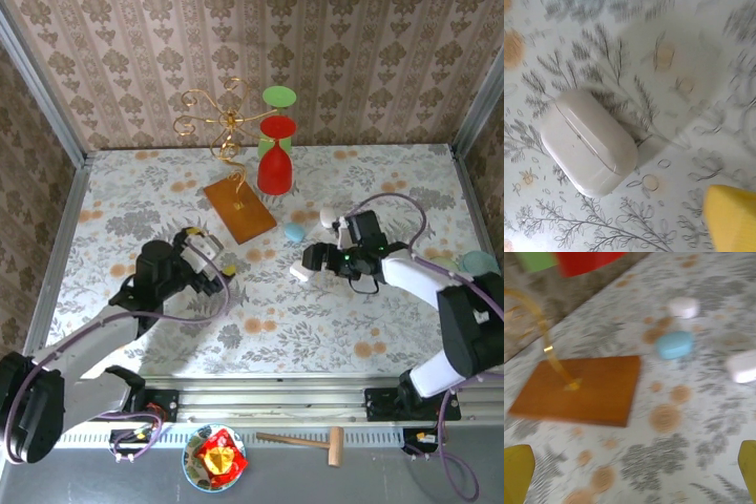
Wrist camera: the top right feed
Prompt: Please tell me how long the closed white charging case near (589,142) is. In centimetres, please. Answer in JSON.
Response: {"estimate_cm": 5.8}

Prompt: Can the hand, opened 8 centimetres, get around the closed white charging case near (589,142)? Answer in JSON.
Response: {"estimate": true}

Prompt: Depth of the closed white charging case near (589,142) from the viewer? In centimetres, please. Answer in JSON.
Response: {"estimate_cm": 13.1}

